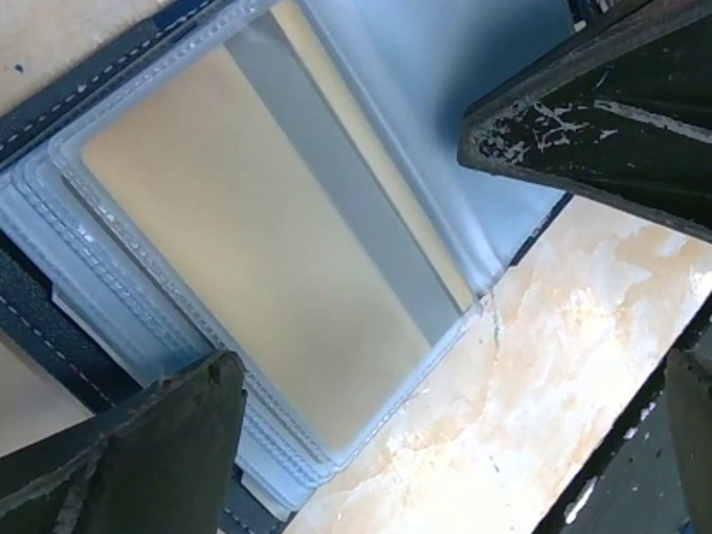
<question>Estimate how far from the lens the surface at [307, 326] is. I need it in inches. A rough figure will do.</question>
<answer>7 inches</answer>
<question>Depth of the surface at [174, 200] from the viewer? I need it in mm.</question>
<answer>152 millimetres</answer>
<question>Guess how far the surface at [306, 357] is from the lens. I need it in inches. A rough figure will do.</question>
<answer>7 inches</answer>
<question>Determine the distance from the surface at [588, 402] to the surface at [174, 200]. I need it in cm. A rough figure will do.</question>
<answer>15 centimetres</answer>
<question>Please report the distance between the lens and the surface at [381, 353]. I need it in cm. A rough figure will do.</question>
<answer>18 centimetres</answer>
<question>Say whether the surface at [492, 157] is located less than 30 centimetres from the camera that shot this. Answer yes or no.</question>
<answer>Yes</answer>
